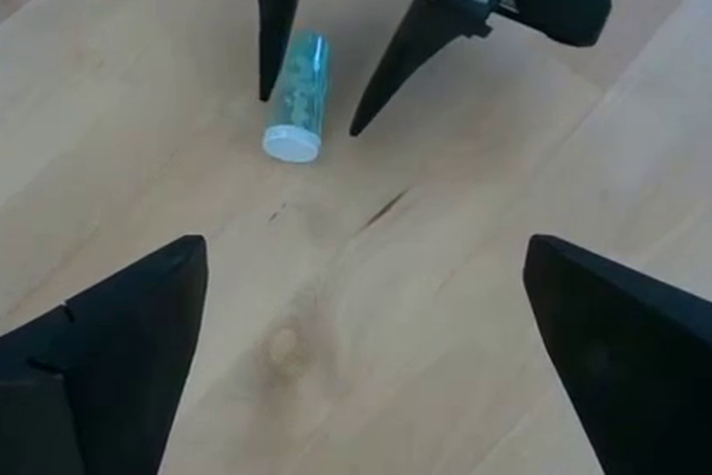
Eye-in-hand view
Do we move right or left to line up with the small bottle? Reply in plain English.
Going by the photo, left.
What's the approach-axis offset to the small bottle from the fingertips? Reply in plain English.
Approx. 15.6 cm.
